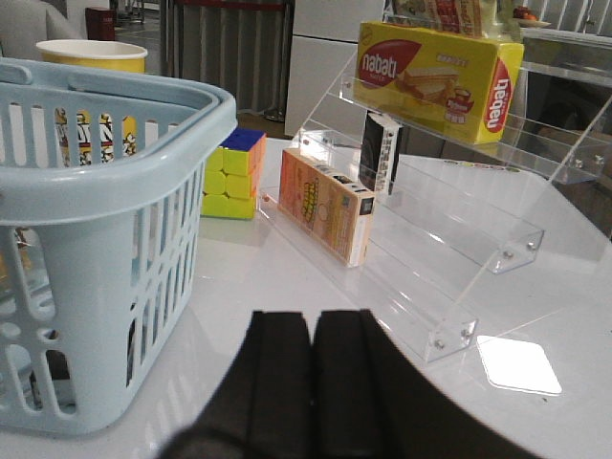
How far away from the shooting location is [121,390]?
287 mm

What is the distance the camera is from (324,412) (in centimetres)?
8.0

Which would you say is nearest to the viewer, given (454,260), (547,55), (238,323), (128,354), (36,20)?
(128,354)

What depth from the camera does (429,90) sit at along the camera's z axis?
476 millimetres

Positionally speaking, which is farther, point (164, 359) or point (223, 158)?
point (223, 158)

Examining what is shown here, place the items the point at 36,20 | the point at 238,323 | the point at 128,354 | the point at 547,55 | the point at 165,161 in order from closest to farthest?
1. the point at 165,161
2. the point at 128,354
3. the point at 238,323
4. the point at 547,55
5. the point at 36,20

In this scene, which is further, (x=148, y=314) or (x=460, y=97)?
(x=460, y=97)

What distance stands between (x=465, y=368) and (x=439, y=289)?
0.113m

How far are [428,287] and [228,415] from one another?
0.438 m

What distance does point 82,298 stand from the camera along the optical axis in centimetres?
23.3

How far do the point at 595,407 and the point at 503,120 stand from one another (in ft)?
0.834

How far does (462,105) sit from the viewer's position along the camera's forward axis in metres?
0.447

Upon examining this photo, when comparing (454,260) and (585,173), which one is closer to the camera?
(585,173)

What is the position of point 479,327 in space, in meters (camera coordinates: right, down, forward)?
(0.163, 0.101, 0.437)

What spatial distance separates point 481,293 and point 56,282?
403 mm

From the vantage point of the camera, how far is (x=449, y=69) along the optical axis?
0.451 meters

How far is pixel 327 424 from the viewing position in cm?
7.7

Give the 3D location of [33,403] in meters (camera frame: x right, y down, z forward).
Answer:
(-0.156, 0.107, 0.276)

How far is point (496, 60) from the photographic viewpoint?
1.344 feet

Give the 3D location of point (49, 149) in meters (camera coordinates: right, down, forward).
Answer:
(-0.213, -0.058, 0.398)

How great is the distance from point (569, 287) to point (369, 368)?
0.513 m

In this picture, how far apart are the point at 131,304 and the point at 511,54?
0.369m

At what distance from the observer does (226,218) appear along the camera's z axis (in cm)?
58.2
